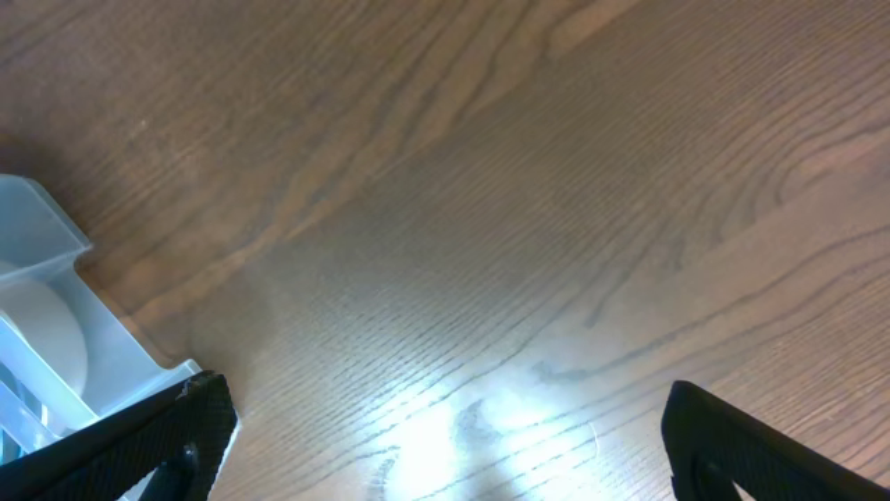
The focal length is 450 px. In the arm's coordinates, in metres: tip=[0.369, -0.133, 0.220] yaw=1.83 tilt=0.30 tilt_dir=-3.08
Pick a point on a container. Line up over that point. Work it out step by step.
Container: at (56, 327)
Spot straight below the gripper: (423, 253)
Offset right in the picture ≈ -0.241 m
Offset up in the picture ≈ -0.046 m
Picture right, in the arm's axes = (cos(yaw), sin(yaw)) = (cos(1.83), sin(1.83)) = (-0.256, 0.967)
Picture up, in the arm's axes = (-sin(yaw), cos(yaw)) = (-0.967, -0.256)
Move = offset right × picture right + offset up × picture up = -0.241 × (-0.256, 0.967) + (-0.046) × (-0.967, -0.256) = (0.106, -0.221) m
Target = tip + move = (0.369, -0.133) + (0.106, -0.221) = (0.475, -0.354) m
Distance to move = √(0.106² + (-0.221)²) = 0.245 m
Lined up already (within 0.02 m)? 0.245 ≥ 0.02, so no
